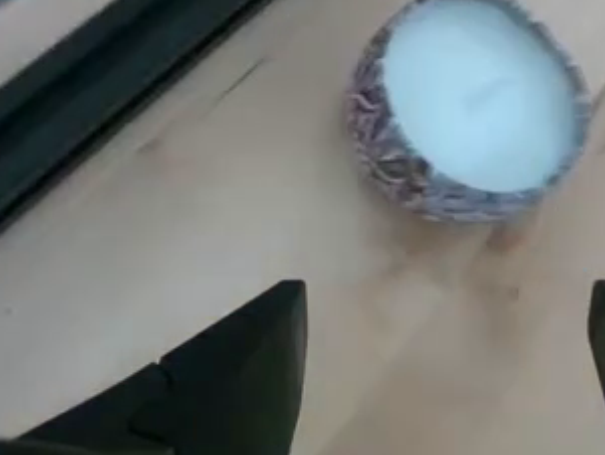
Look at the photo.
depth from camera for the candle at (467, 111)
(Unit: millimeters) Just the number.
166
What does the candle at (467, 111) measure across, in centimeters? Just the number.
5.9
